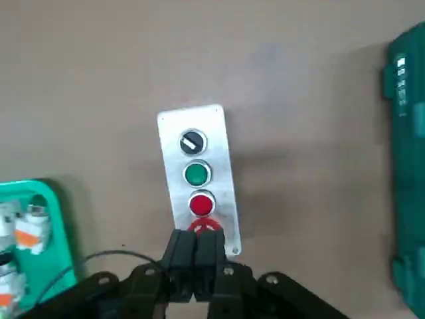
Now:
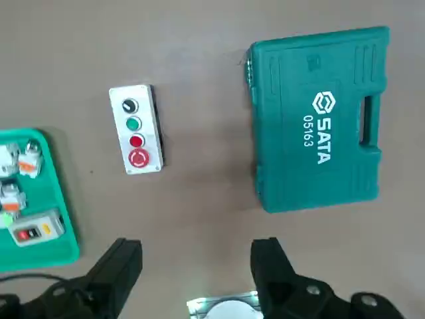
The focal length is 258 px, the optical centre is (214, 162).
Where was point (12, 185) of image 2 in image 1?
[6, 265]
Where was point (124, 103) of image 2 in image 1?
[184, 137]
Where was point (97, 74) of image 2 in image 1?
[139, 94]
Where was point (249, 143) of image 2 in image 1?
[386, 202]
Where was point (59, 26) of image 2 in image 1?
[87, 26]
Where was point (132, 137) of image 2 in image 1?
[195, 198]
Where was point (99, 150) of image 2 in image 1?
[136, 212]
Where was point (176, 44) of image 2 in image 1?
[266, 41]
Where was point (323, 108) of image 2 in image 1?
out of view
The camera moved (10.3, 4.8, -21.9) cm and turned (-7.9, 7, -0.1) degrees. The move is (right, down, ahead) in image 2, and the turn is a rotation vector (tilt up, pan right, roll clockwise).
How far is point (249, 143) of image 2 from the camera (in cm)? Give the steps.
In image 1: (386, 202)
Lens distortion: small
With the camera's turn undone = (386, 202) rotated by (7.9, -7, 0.1) degrees = (342, 165)
Disparity in x = 342 - 249 = 93 px
Pixels from centre = 342 - 214 = 128 px
Depth = (focal length * move right - pixels from centre * move ahead) / disparity = (258 * 10.3 - 128 * (-21.9)) / 93 = (2657.4 - (-2803.2)) / 93 = 5460.6 / 93 = 58.7 cm
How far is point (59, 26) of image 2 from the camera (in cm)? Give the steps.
In image 1: (87, 26)
Lens distortion: small
With the camera's turn undone = (87, 26) rotated by (7.9, -7, 0.1) degrees = (31, -37)
Disparity in y = -37 - 26 = -63 px
Pixels from centre = -37 - 162 = -199 px
Depth = (focal length * move down - pixels from centre * move ahead) / disparity = (258 * 4.8 - (-199) * (-21.9)) / (-63) = (1238.4 - 4358.1) / (-63) = -3119.7 / (-63) = 49.5 cm
